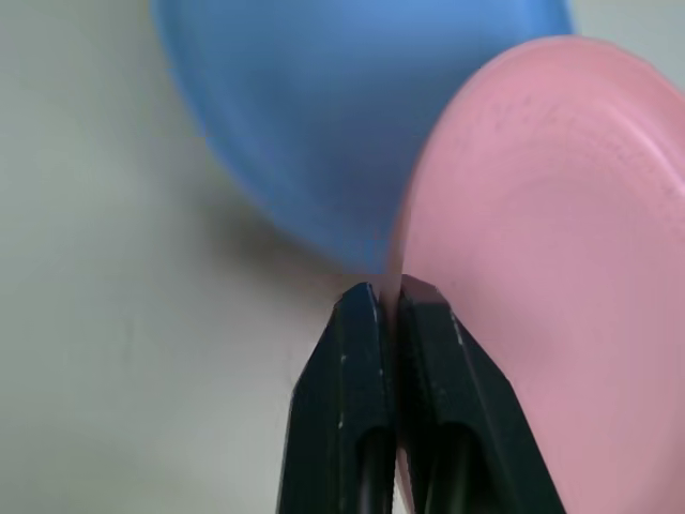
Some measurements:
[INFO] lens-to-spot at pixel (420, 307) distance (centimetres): 7.5
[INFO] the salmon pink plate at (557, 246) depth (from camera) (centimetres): 14.9
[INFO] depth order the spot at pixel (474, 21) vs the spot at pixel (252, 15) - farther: spot at pixel (474, 21)
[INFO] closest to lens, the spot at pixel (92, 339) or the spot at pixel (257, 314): spot at pixel (92, 339)
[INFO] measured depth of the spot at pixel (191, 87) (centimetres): 14.4
